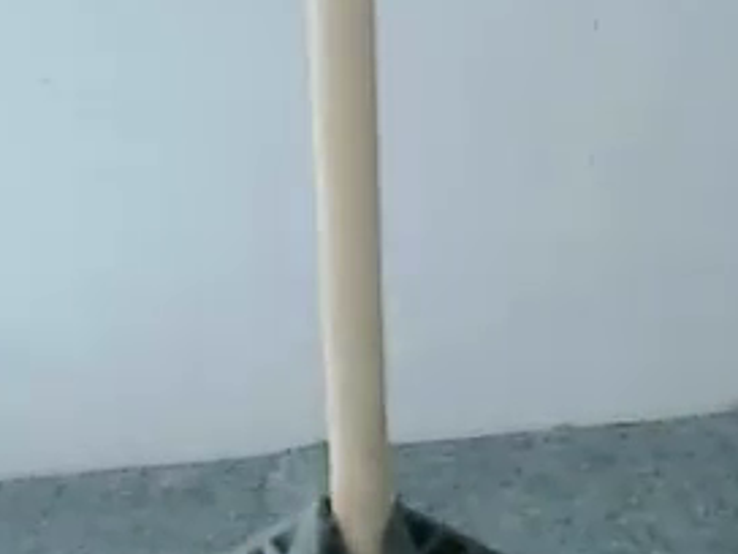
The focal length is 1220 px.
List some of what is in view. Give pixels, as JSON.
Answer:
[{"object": "chopstick", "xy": [337, 74]}]

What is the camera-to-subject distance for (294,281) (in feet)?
1.765

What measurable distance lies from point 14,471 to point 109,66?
0.213m

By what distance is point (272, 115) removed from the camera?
19.80 inches

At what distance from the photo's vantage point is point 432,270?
0.531m

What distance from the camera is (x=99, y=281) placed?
1.789 ft

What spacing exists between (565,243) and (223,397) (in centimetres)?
17.4

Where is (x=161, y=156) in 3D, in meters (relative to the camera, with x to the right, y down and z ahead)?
(-0.085, -0.050, 0.515)

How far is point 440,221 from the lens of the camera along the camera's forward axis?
522 mm

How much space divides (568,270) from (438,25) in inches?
4.72

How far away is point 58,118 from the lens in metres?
0.510

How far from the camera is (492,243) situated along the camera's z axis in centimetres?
52.4

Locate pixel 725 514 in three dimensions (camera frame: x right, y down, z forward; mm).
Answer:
(145, 96, 486)

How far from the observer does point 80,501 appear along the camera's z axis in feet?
1.914

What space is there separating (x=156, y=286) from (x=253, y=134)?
86 millimetres
